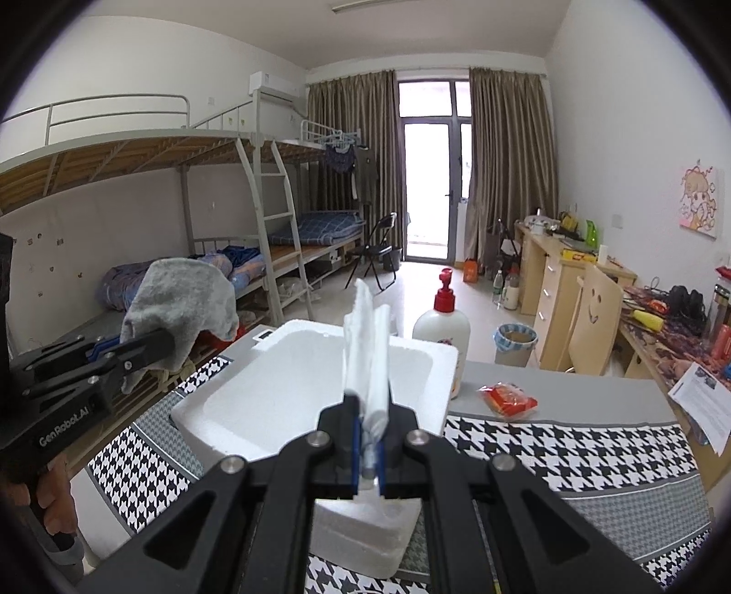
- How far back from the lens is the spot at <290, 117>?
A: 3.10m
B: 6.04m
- A
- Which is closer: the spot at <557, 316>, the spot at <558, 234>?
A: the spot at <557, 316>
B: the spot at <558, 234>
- A
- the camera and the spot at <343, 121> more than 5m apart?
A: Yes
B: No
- B
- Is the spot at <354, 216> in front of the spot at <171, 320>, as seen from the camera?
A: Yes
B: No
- B
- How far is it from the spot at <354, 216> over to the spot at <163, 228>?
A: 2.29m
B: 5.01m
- A
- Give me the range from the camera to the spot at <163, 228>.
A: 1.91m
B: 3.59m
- A
